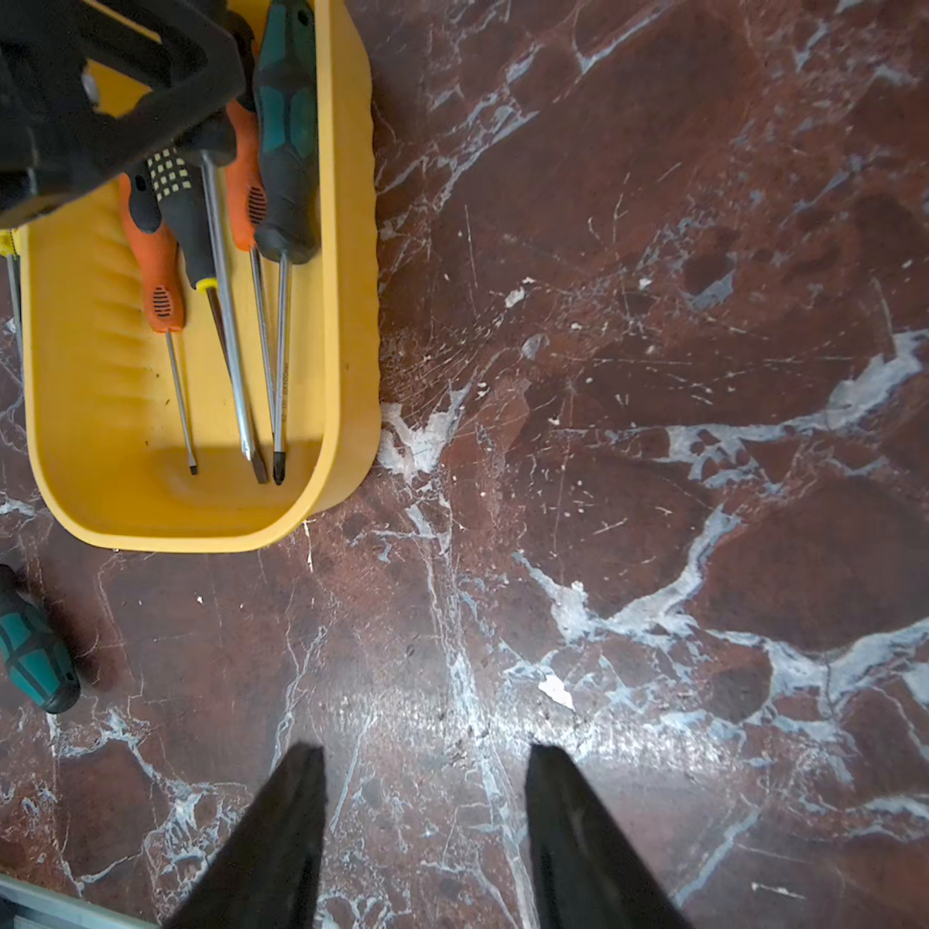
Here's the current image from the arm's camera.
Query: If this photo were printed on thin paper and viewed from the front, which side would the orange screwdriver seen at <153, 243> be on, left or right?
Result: Left
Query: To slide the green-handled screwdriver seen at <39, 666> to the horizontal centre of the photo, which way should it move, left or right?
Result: Right
